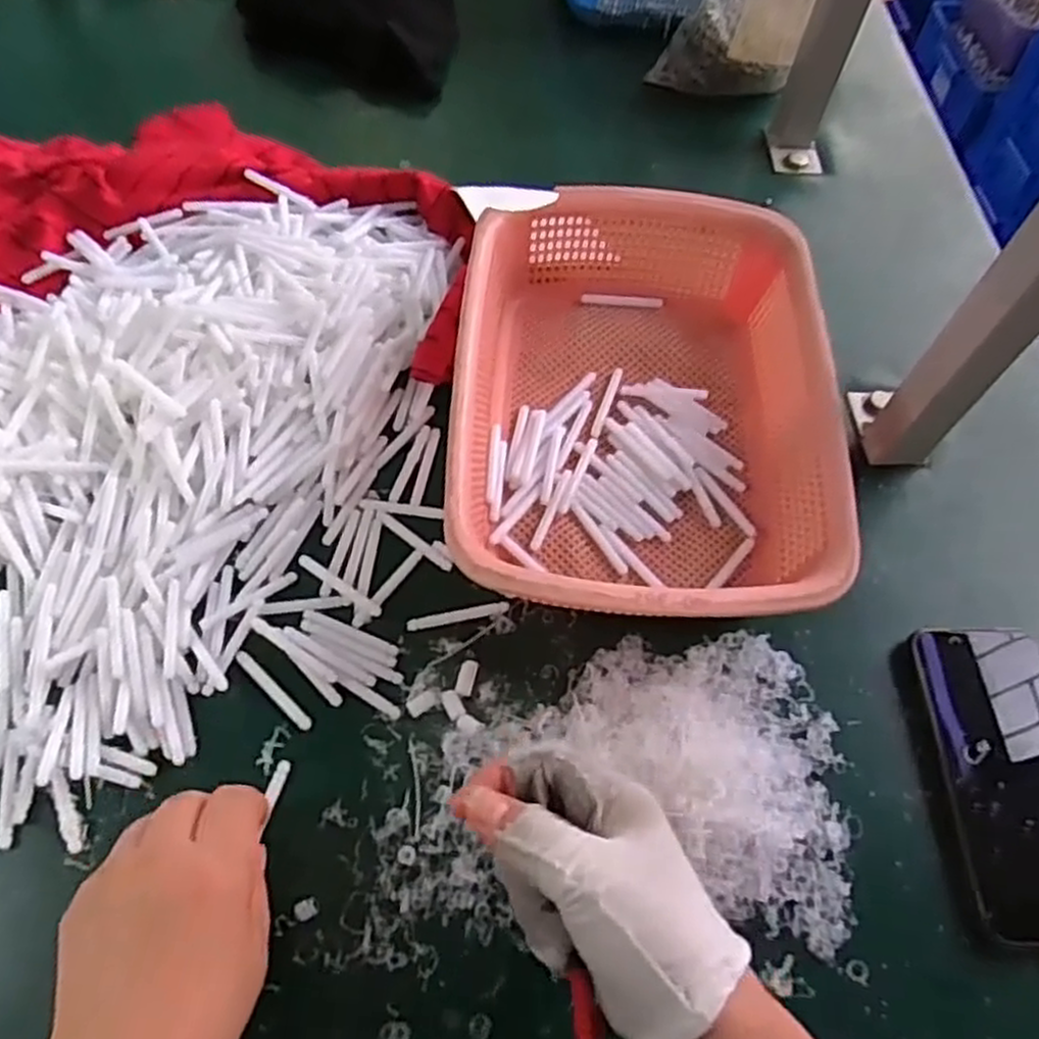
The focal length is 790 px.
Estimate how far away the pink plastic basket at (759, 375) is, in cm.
48.9
